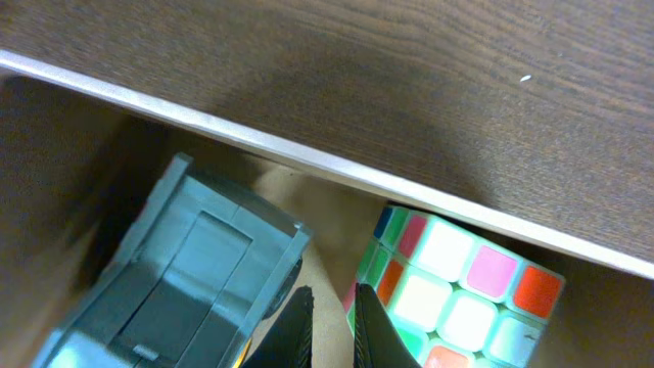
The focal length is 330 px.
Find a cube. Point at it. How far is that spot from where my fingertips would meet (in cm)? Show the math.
Where the fingertips would meet: at (323, 304), depth: about 9.5 cm
Cube: at (468, 315), depth: about 11.4 cm
Forward = object depth - fingertip depth = 11.4 - 9.5 = 1.9 cm
Right of the fingertips: about 5.0 cm
Down from the fingertips: about 1.1 cm
Total distance = sqrt(forward^2 + right^2 + down^2) = sqrt(1.9^2 + 5.0^2 + 1.1^2) = 5.5 cm
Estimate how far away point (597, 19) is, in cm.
17.8
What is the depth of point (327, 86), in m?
0.167
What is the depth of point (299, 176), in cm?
16.5
